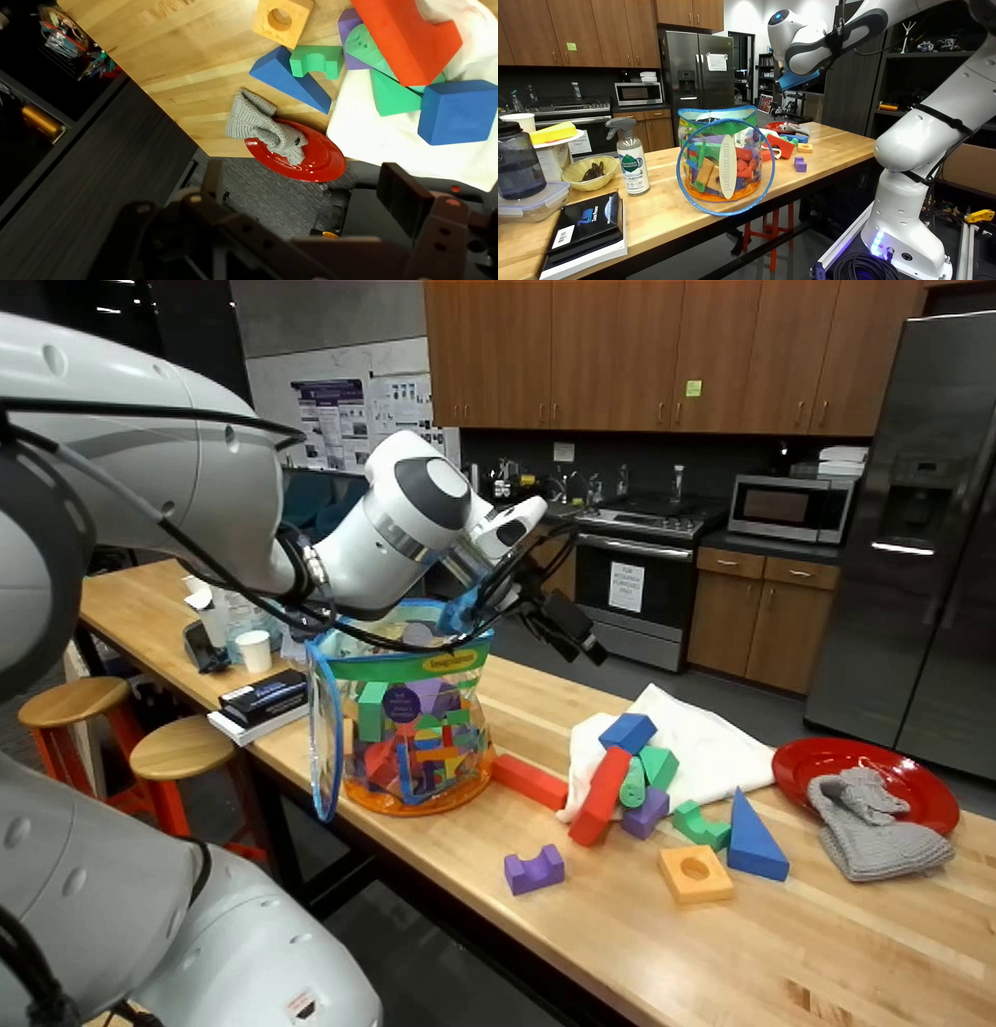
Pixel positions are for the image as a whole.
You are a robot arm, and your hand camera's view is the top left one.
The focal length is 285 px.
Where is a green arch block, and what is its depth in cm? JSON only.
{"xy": [329, 58], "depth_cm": 44.2}
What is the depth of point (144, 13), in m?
0.570
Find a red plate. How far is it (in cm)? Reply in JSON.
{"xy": [326, 160], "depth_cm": 72.2}
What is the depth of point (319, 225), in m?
3.616
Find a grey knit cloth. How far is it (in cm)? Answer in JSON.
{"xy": [249, 116], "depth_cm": 64.3}
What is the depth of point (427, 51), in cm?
31.9
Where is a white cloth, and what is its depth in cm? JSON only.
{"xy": [370, 143], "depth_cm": 54.3}
